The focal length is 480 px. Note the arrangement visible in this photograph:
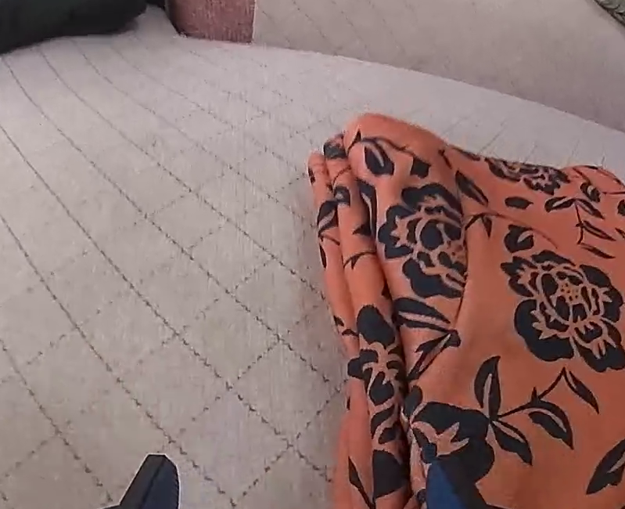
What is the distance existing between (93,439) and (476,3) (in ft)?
1.90

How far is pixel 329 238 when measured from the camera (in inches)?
10.36

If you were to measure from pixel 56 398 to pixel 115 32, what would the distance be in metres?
0.43

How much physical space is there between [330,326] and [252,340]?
0.04m

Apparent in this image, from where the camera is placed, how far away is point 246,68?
0.47 metres

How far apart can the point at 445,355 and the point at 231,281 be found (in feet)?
0.44

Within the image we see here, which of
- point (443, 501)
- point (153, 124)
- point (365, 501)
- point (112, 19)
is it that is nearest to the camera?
point (443, 501)

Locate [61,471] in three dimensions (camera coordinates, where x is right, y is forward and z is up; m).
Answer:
(-0.115, 0.181, -0.094)

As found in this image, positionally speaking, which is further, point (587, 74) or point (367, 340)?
point (587, 74)

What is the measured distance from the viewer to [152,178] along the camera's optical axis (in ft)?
1.04

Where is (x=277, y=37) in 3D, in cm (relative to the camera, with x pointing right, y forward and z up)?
(-3.8, 51.4, 25.1)

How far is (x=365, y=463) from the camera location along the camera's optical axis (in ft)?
0.55

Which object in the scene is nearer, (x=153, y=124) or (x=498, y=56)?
(x=153, y=124)

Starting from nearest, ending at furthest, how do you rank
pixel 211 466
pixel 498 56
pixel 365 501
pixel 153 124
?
1. pixel 365 501
2. pixel 211 466
3. pixel 153 124
4. pixel 498 56

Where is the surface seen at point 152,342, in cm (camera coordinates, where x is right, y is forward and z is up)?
(-8.1, 23.1, -4.3)

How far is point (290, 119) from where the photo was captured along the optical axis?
1.322 feet

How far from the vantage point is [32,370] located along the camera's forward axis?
0.21 meters

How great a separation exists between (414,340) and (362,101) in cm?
32.5

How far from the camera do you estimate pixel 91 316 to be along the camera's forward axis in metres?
0.24

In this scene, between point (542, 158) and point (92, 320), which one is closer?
point (92, 320)

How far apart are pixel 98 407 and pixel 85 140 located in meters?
0.23

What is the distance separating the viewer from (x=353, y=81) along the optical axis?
0.49m

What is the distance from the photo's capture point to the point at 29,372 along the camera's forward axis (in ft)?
0.69
